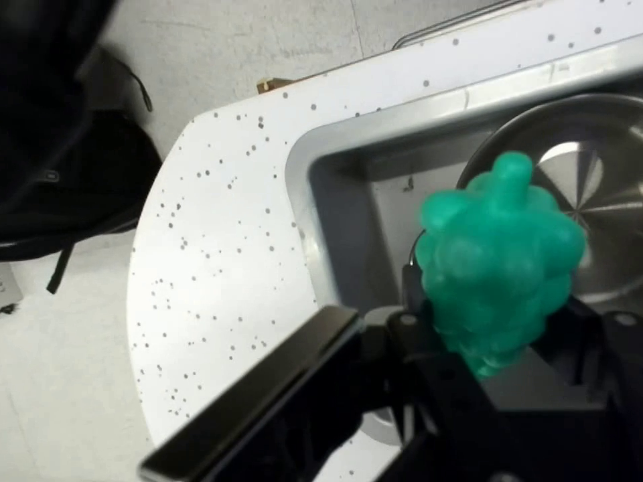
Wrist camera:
Is the green toy @ (501,246)'s pixel x-coordinate greater than half the image width? -> Yes
To push the green toy @ (501,246) aside, should the gripper travel along the right or left part of the frame? -> Right
